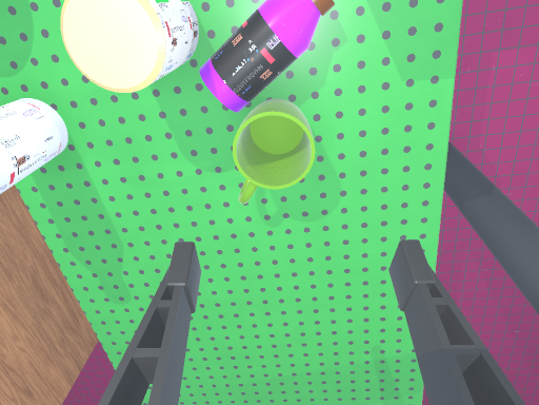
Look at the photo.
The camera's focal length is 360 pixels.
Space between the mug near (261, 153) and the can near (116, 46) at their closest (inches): 2.9
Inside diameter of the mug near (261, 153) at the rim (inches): 2.7
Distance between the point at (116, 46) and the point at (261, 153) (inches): 7.0
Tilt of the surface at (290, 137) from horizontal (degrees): 0
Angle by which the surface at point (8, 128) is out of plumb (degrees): 0
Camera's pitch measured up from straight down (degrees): 30
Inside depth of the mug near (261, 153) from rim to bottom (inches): 2.6
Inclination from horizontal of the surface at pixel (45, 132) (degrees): 90
